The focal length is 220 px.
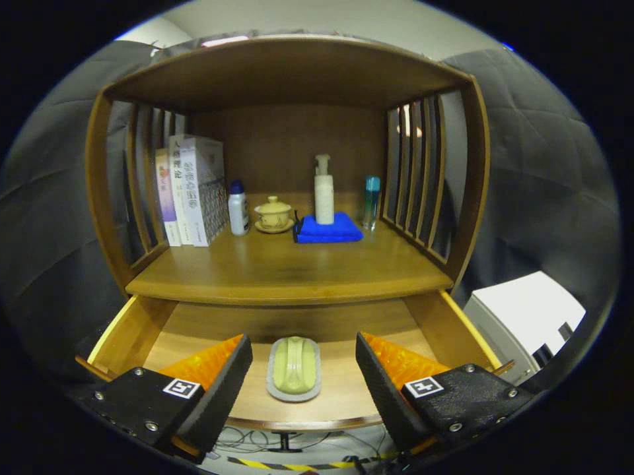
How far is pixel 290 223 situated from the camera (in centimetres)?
49.0

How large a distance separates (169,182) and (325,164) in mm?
341

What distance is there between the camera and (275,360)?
24.3 cm

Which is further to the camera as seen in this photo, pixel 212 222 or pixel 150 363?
pixel 212 222

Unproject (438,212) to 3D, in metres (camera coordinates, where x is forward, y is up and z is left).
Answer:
(0.343, 0.054, -0.219)

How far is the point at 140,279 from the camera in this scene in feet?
0.87

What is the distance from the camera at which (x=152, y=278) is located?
27.3cm

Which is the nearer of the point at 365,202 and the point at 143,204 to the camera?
the point at 143,204

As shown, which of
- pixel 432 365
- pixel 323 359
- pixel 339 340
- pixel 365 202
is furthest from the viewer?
pixel 365 202

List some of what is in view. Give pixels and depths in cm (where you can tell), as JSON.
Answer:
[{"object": "back stand books", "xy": [193, 192], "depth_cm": 35.1}, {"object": "grey tray", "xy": [295, 397], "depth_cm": 19.7}, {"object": "white box", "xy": [528, 316]}, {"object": "teal bottle", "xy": [371, 201], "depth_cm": 49.1}, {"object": "lidded yellow cup", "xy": [275, 213], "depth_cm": 44.1}, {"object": "folded blue cloth", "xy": [330, 230], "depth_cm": 44.4}]

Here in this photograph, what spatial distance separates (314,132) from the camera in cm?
49.2

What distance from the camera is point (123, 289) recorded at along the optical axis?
228 millimetres

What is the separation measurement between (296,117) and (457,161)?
2.911 ft

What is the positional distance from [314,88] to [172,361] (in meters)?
0.63

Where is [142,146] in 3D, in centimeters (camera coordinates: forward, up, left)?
(26.6, 20.0, 31.5)

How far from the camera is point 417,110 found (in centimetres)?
34.4

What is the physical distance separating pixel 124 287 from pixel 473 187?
55.3cm

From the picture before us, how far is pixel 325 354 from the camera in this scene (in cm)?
28.6
